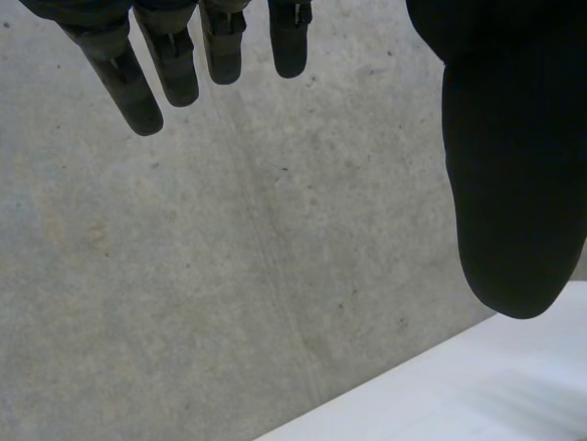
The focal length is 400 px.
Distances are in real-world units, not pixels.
**Question:** distance between the point at (304, 241) and the point at (371, 414)? Reply in plain English.
**Answer:** A straight line from the point at (304, 241) to the point at (371, 414) would be 0.312 m long.

**Question:** Tell me how far into the scene the point at (371, 414) sits, measured from the camera. Reply in plain English.
**Answer:** The range from the camera to the point at (371, 414) is 0.632 m.

**Question:** In three-dimensional space, how far apart are the point at (437, 370) and the point at (0, 289)? Reply in plain English.
**Answer:** Taking depth into account, the point at (437, 370) and the point at (0, 289) are 0.713 m apart.

**Question:** Estimate the distance between the camera and the point at (308, 377). Reply in plain English.
**Answer:** As far as I can tell, the point at (308, 377) is 0.706 m from the camera.

